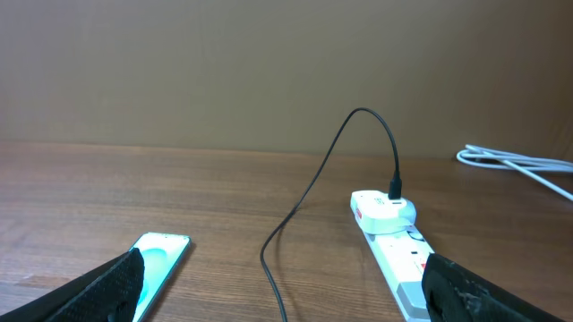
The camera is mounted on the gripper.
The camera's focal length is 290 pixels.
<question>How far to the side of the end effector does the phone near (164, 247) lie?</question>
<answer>left by 5.9 in</answer>
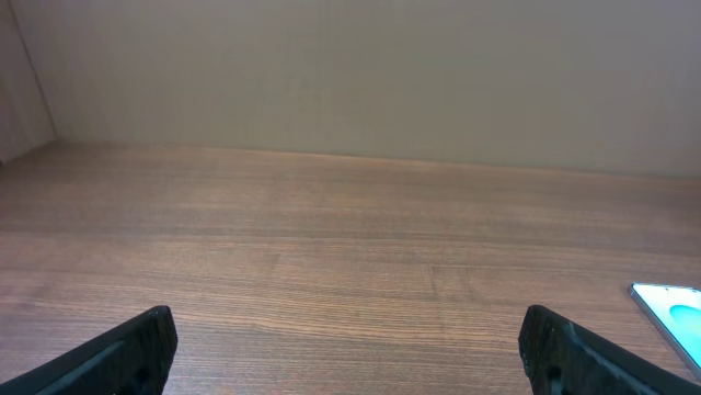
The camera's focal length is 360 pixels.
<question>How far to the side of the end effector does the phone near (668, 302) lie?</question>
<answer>right by 12.2 in</answer>
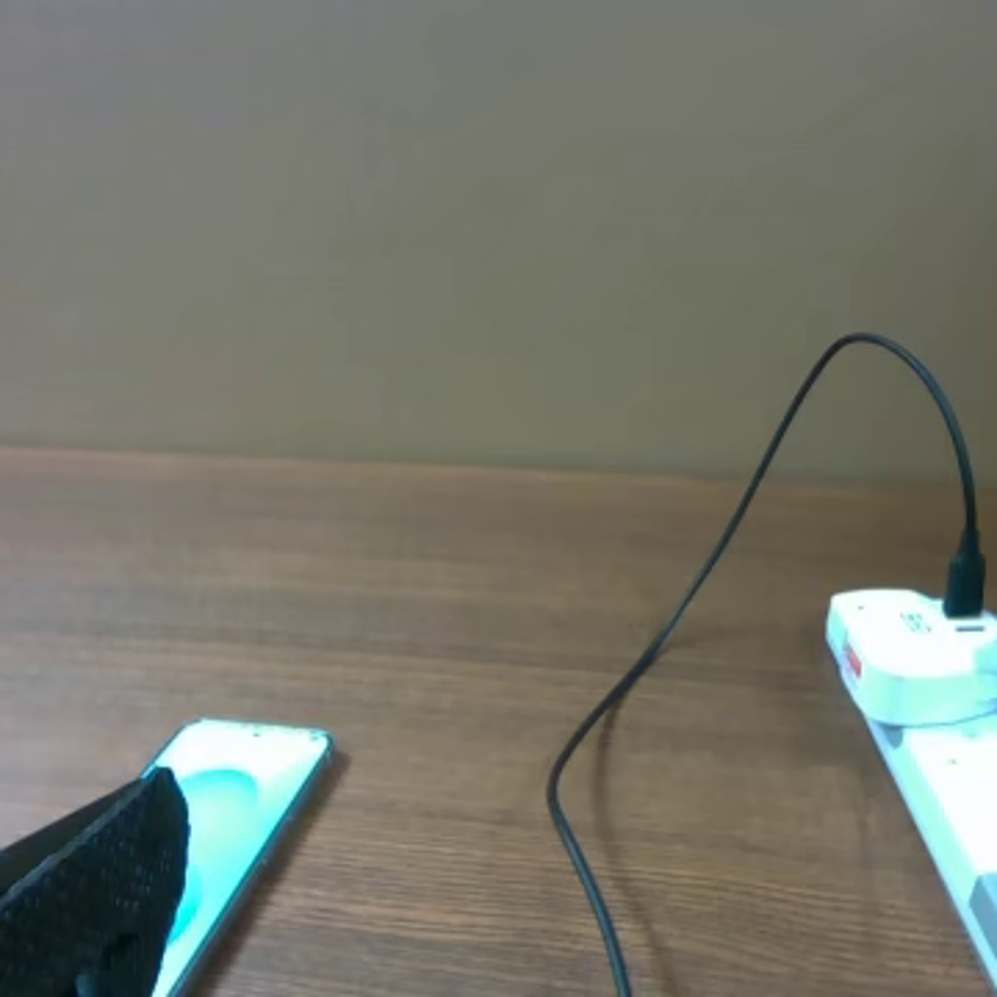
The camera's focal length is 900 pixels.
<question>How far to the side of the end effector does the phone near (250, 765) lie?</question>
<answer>left by 5.9 in</answer>
